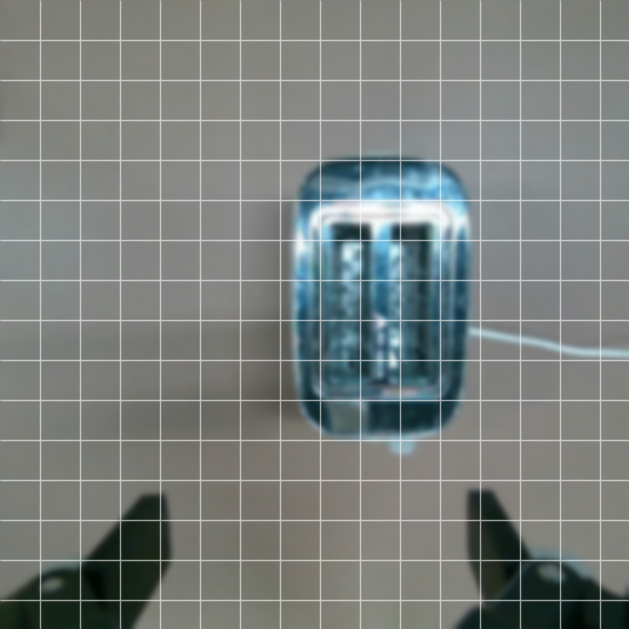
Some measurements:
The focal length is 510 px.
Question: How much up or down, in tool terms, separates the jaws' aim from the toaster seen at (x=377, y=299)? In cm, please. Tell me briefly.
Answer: Shift 4.2 cm up to line up.

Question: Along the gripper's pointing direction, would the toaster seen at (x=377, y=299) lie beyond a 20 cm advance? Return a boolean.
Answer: True

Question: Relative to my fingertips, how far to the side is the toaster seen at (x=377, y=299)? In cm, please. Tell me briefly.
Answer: From here, 3.6 cm to the right.

